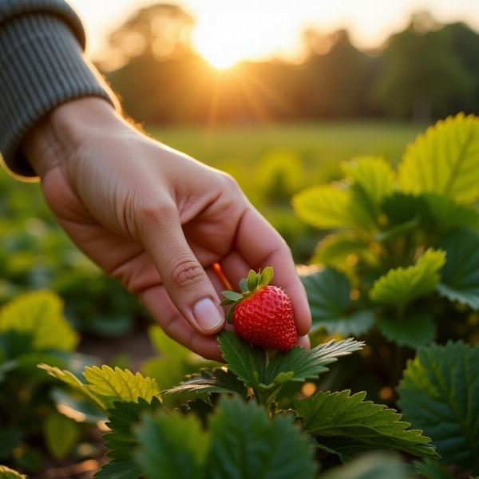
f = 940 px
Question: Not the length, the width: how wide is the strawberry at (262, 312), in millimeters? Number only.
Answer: 30

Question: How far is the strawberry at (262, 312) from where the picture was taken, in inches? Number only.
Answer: 17

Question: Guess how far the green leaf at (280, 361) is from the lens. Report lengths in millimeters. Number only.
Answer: 438

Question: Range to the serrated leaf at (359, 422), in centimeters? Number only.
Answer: 41

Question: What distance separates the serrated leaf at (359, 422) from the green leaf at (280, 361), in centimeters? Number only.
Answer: 5

